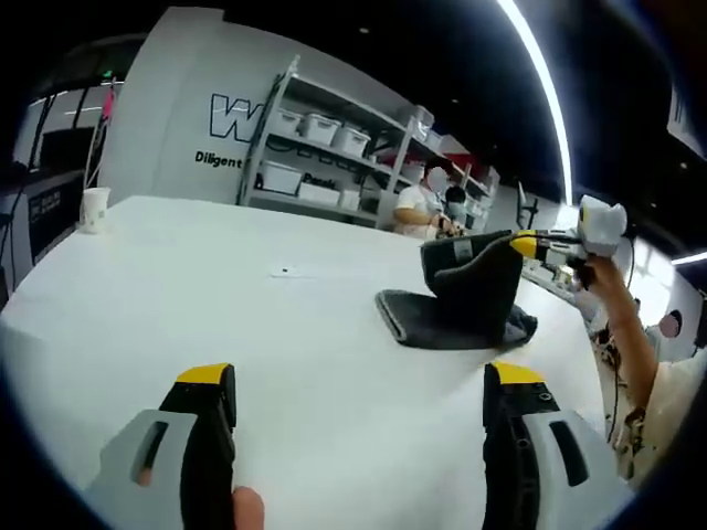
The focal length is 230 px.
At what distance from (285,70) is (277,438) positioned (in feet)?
9.750

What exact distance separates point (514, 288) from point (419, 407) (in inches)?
10.84

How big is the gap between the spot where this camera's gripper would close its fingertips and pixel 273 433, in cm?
8.9

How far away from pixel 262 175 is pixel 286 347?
7.233 feet

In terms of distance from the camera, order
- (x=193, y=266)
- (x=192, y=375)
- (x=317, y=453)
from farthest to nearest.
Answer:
(x=193, y=266) > (x=317, y=453) > (x=192, y=375)

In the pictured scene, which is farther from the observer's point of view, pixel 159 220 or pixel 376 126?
pixel 376 126

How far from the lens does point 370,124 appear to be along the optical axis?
2551 millimetres

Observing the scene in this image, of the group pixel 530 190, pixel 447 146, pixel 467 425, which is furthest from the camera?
pixel 530 190

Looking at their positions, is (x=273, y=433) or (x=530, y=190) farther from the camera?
(x=530, y=190)

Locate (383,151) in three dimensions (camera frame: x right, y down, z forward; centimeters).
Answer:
(35.6, -159.8, 303.0)

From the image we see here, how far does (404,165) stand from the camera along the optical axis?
302.7cm

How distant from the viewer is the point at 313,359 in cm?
21.8

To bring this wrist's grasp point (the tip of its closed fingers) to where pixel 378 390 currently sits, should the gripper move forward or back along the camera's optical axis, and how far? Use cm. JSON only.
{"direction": "forward", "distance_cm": 7.7}

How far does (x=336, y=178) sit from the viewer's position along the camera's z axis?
9.303 feet

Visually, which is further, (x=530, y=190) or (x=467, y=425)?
(x=530, y=190)

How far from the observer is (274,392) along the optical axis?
0.533ft

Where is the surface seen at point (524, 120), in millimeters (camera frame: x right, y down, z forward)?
(2474, -2153, 2335)

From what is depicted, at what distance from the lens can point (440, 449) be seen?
14.2 centimetres

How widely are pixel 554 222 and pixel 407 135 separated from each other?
4898 mm

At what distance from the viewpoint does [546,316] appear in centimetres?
67.3

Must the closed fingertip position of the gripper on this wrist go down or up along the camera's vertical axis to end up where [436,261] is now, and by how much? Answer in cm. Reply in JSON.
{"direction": "up", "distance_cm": 5.7}

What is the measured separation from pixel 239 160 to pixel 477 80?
2986 mm

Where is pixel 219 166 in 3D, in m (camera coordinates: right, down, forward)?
(-1.440, -1.021, 1.955)

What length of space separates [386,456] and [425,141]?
128.28 inches

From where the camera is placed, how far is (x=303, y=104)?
7.029 feet

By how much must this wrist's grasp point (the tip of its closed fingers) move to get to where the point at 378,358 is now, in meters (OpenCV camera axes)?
(0.025, 0.055, 0.126)

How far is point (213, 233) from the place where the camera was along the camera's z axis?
44.9 cm
